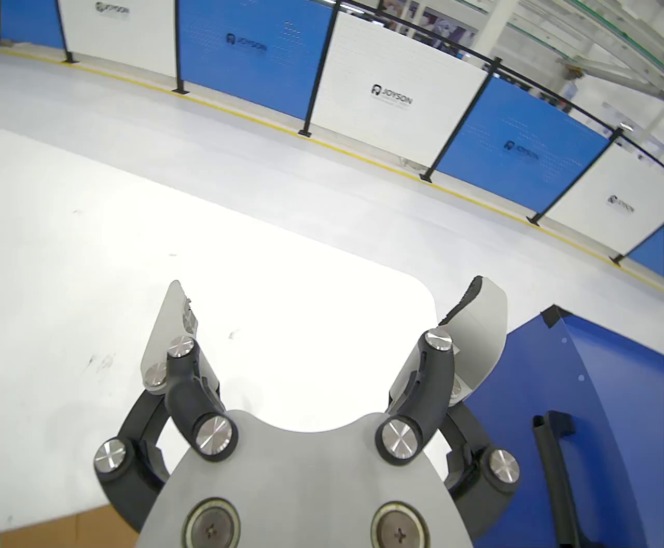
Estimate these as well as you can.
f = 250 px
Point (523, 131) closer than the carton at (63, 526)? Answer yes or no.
no

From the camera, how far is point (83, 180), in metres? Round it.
The depth is 0.45m.

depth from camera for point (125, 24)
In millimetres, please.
Approximately 2163mm.

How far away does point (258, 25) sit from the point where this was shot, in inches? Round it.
The depth is 84in.

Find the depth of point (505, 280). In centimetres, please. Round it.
Depth: 182cm.

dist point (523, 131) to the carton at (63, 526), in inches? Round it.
That's roughly 138in.

